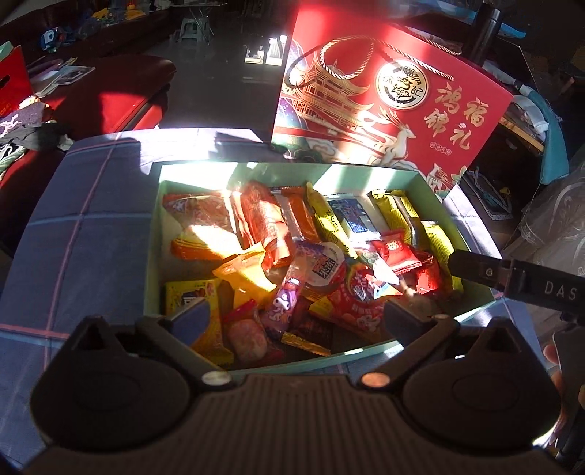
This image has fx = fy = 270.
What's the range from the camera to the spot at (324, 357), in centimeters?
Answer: Around 19.9 centimeters.
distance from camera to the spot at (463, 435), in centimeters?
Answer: About 3.5 centimeters from the camera.
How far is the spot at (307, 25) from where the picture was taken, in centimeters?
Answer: Roughly 27.5 centimeters from the viewpoint.
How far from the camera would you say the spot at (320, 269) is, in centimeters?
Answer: Approximately 28.4 centimeters.
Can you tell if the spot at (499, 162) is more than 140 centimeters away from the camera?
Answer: nope
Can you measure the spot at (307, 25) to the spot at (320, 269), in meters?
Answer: Around 0.308 meters, point to point.
